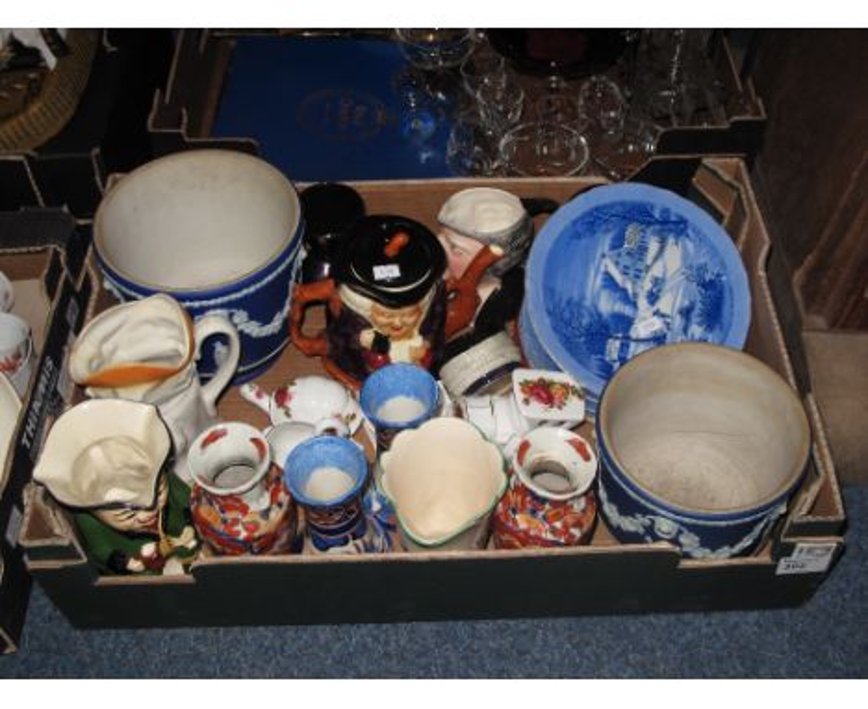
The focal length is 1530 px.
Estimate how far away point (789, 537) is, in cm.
110.4
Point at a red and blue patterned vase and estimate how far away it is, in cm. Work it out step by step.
Position in the image: (548, 492)
Endpoints: (529, 546), (570, 431)
Apparent size = sqrt((570 - 529)^2 + (546 - 431)^2) = 122 px
Real size: about 9.1 cm
Distance from the camera = focal length * real size / apparent size = 1530 * 9.1 / 122 = 114.1 cm
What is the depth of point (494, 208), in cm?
127.0
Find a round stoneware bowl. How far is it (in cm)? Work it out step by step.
Position in the image: (208, 245)
Endpoints: (127, 175), (288, 331)
Apparent size = sqrt((288 - 127)^2 + (331 - 175)^2) = 224 px
Real size: about 18.7 cm
Distance from the camera = focal length * real size / apparent size = 1530 * 18.7 / 224 = 127.7 cm
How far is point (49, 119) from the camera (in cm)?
136.7
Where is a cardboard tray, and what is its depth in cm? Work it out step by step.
Position in the image: (483, 567)
Endpoints: (54, 600), (822, 433)
Apparent size = sqrt((822 - 54)^2 + (600 - 433)^2) = 786 px
Real size: about 59.2 cm
Distance from the camera = focal length * real size / apparent size = 1530 * 59.2 / 786 = 115.2 cm
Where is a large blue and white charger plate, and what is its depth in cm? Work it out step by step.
Position in the image: (631, 281)
Endpoints: (525, 299), (742, 264)
Apparent size = sqrt((742 - 525)^2 + (299 - 264)^2) = 220 px
Real size: about 18.6 cm
Distance from the camera = focal length * real size / apparent size = 1530 * 18.6 / 220 = 129.4 cm
